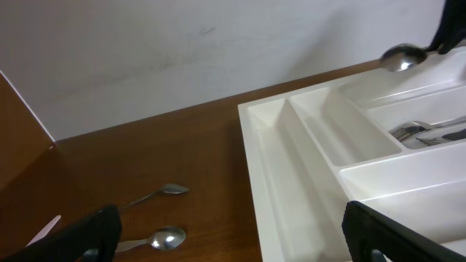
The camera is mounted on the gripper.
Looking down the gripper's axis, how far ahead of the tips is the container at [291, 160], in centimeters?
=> 23.8 centimeters
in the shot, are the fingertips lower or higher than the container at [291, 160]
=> lower
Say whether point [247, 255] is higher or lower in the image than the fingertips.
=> lower
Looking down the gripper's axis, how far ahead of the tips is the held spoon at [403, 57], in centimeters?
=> 27.2 centimeters
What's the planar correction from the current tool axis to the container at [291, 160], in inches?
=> right: 3.5 inches, down: 5.1 inches
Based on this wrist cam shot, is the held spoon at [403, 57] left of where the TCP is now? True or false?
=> false
